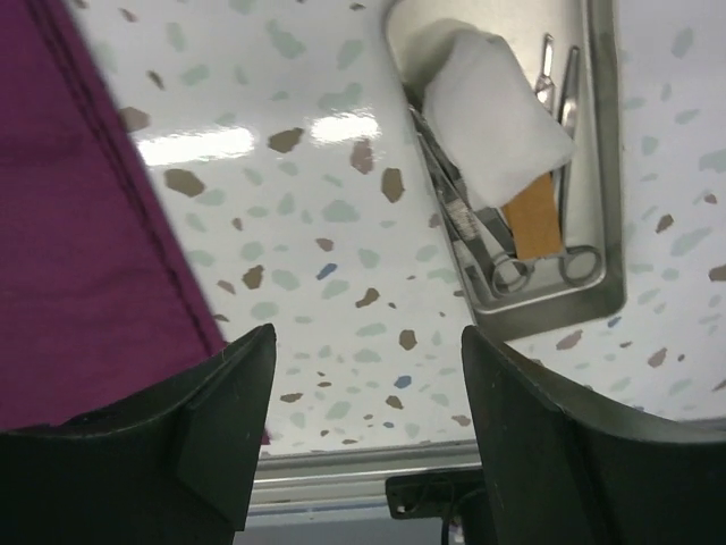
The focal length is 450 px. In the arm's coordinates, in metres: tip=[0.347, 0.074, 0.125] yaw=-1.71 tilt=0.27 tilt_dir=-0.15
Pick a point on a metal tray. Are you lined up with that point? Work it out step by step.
Metal tray: at (420, 27)
Where the gripper would land: (369, 192)
Error right in the picture ≈ 0.023 m
Error up in the picture ≈ 0.080 m
Picture right, in the arm's axes = (cos(yaw), sin(yaw)) = (cos(-1.71), sin(-1.71)) = (-0.139, -0.990)
Picture up, in the arm's axes = (-sin(yaw), cos(yaw)) = (0.990, -0.139)
Move = error right × picture right + error up × picture up = 0.023 × (-0.139, -0.990) + 0.080 × (0.990, -0.139) = (0.076, -0.034) m
New position = tip + move = (0.347, 0.074) + (0.076, -0.034) = (0.423, 0.040) m
Length of the move = √(0.076² + (-0.034)²) = 0.083 m
Lined up (within 0.02 m)? 0.083 ≥ 0.02, so no
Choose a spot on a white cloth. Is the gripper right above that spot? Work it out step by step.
White cloth: at (490, 124)
Where the gripper would land: (369, 192)
Error right in the picture ≈ 0.054 m
Error up in the picture ≈ 0.044 m
Picture right, in the arm's axes = (cos(yaw), sin(yaw)) = (cos(-1.71), sin(-1.71)) = (-0.139, -0.990)
Picture up, in the arm's axes = (-sin(yaw), cos(yaw)) = (0.990, -0.139)
Move = error right × picture right + error up × picture up = 0.054 × (-0.139, -0.990) + 0.044 × (0.990, -0.139) = (0.036, -0.060) m
New position = tip + move = (0.347, 0.074) + (0.036, -0.060) = (0.383, 0.014) m
Length of the move = √(0.036² + (-0.060)²) = 0.070 m
Lined up (within 0.02 m)? 0.070 ≥ 0.02, so no
